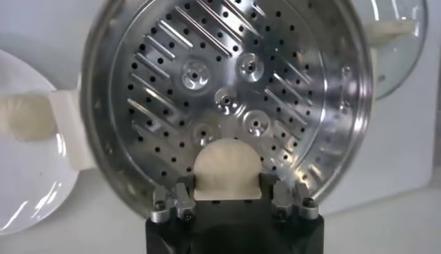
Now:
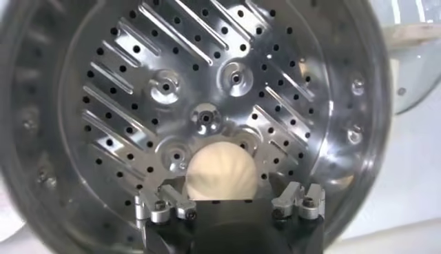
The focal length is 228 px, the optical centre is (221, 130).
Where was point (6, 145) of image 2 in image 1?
[91, 118]
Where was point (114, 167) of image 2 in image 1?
[152, 143]
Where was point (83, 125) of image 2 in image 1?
[128, 109]
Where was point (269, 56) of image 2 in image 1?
[276, 49]
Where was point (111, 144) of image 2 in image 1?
[150, 124]
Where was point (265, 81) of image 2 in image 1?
[273, 69]
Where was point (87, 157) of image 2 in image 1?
[131, 135]
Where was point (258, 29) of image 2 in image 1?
[267, 27]
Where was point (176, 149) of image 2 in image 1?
[203, 127]
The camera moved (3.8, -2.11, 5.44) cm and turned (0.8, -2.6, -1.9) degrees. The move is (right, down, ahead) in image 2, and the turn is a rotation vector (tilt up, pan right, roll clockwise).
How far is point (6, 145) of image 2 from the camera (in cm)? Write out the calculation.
Match in image 1: (91, 118)
Lens distortion: small
Without the rotation = (91, 118) rotated by (-0.8, 2.6, 1.9) degrees = (105, 117)
Parallax in x = 105 - 6 = 99 px
Pixels from centre = 105 - 221 = -116 px
Depth = (focal length × move right - pixels from centre × move ahead) / parallax = (228 × 3.8 - (-116) × 5.44) / 99 = (866.4 - (-631.04)) / 99 = 1497.44 / 99 = 15.1 cm
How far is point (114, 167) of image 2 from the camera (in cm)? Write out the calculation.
Match in image 1: (152, 143)
Lens distortion: small
Without the rotation = (152, 143) rotated by (-0.8, 2.6, 1.9) degrees = (163, 144)
Parallax in x = 163 - 114 = 49 px
Pixels from centre = 163 - 221 = -58 px
Depth = (focal length × move right - pixels from centre × move ahead) / parallax = (228 × 3.8 - (-58) × 5.44) / 49 = (866.4 - (-315.52)) / 49 = 1181.92 / 49 = 24.1 cm
